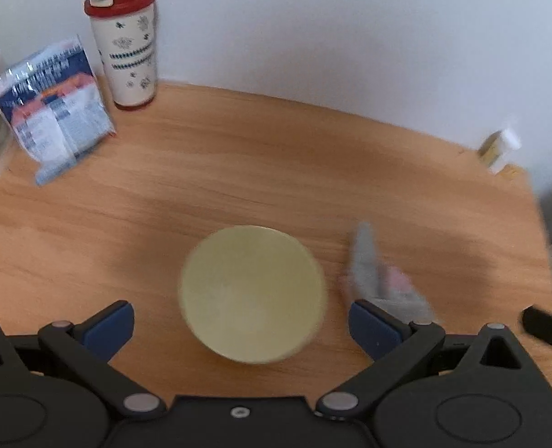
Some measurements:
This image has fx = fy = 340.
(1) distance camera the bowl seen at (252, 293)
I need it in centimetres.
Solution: 29.0 cm
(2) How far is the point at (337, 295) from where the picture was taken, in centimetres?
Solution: 34.1 cm
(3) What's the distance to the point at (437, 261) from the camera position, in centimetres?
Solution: 37.7 cm
